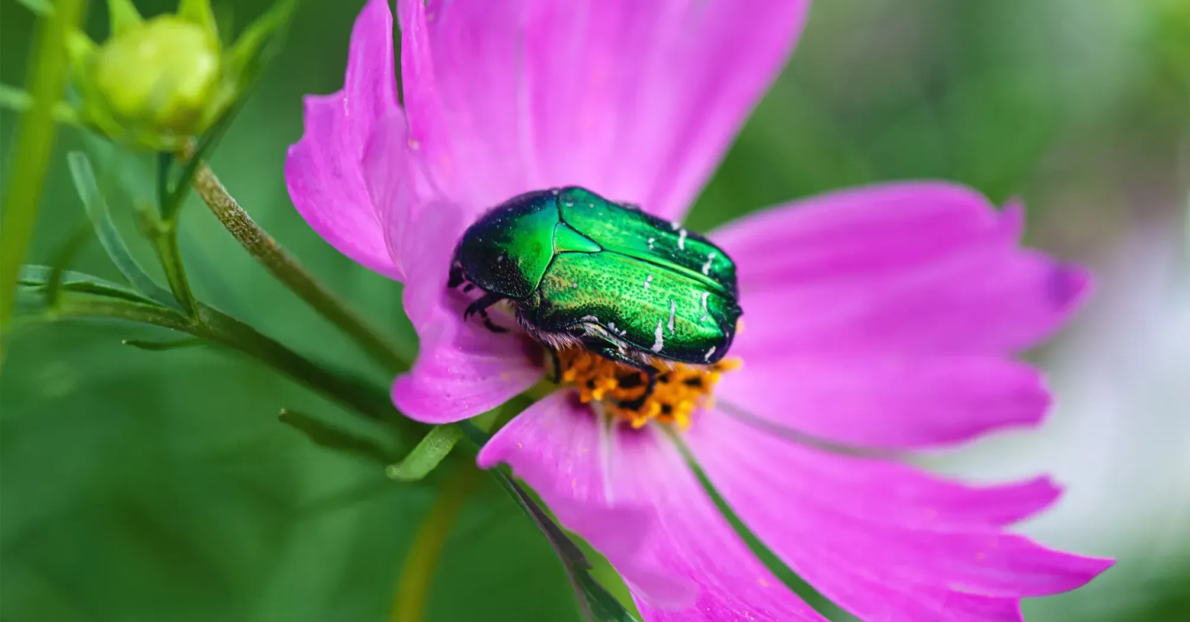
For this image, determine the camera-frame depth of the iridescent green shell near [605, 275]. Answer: 10 centimetres.
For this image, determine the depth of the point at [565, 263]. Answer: 10 centimetres.
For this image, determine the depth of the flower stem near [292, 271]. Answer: 8 centimetres.
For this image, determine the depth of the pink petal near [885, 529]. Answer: 10 centimetres.
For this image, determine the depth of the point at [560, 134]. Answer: 11 centimetres.
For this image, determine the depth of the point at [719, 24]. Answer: 11 centimetres.
